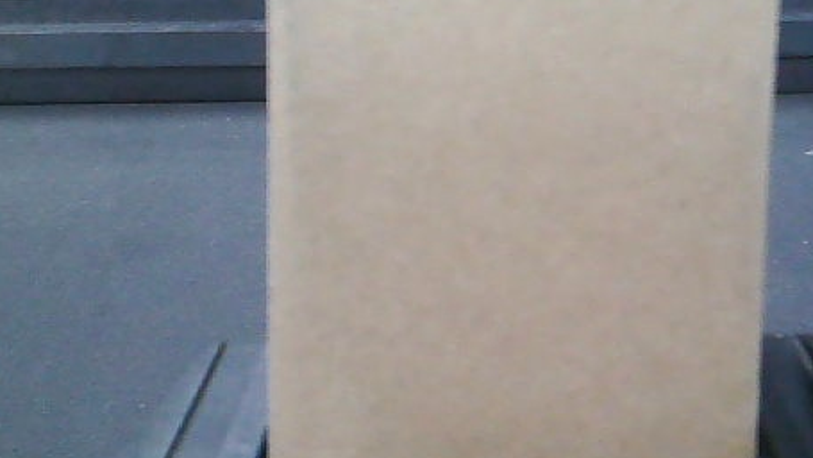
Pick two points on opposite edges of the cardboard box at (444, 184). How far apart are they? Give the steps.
True size ≈ 4.8 cm
Endpoints: (268, 184), (767, 184)
Size in the image = 767 - 268 = 499 px
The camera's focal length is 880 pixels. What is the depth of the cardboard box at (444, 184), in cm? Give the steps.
Distance from the camera = focal length × true size / size in the image = 880 × 4.8 / 499 = 8.5 cm
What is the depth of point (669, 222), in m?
0.085
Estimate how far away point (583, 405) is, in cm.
8.6
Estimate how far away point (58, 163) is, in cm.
82.2
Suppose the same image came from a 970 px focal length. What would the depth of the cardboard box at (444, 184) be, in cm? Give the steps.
Distance from the camera = focal length × true size / size in the image = 970 × 4.8 / 499 = 9.3 cm
